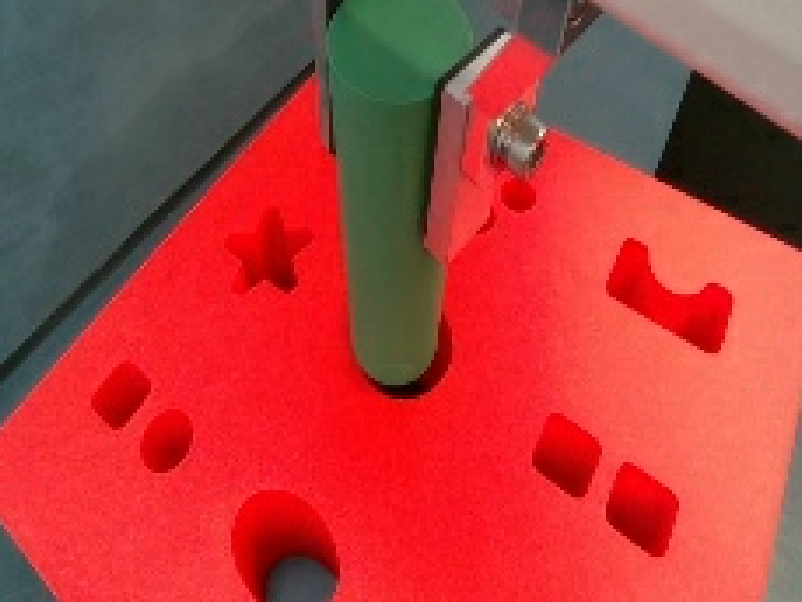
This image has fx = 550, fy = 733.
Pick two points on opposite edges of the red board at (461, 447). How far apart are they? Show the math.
Real span ≈ 25.0 cm
Opposite edges: (52, 370), (778, 508)
Span in the image = √((778 − 52)² + (508 − 370)²) = 739 px
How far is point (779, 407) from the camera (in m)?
0.18
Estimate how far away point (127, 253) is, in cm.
29.8
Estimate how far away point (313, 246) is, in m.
0.23
